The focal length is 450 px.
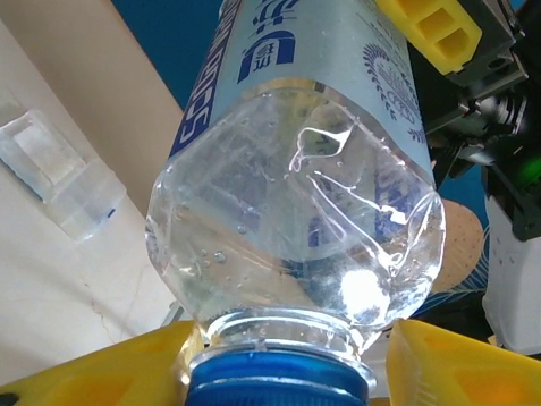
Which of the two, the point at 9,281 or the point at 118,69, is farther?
the point at 118,69

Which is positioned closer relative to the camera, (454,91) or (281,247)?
(281,247)

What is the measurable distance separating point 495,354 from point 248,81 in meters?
0.066

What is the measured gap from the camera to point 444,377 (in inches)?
2.66

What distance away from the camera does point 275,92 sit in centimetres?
8.4

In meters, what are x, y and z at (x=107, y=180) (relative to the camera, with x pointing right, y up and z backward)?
(-0.225, 0.031, -0.623)

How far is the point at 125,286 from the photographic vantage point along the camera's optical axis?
0.589 m

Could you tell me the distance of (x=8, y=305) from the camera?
43.6 centimetres

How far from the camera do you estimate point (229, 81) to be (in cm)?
9.3

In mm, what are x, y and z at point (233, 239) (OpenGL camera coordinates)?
(-7, -7, -87)

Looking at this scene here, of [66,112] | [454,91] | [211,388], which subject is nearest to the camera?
[211,388]

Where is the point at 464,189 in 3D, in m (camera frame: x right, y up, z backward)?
(0.301, 0.020, -0.678)

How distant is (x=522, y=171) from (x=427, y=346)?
22.4cm

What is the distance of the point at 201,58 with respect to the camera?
2.163 ft

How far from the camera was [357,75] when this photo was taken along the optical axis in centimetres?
9.2

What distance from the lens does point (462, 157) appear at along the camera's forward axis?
0.781 ft

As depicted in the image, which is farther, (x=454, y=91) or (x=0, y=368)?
(x=0, y=368)

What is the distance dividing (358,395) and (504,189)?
25.7 cm

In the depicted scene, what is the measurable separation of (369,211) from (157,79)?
647mm

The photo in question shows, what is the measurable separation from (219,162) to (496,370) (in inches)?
2.28

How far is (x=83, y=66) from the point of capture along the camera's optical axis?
2.242 feet

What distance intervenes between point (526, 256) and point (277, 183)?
12.20 inches

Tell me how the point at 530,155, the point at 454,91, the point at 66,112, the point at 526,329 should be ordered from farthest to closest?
1. the point at 66,112
2. the point at 526,329
3. the point at 530,155
4. the point at 454,91
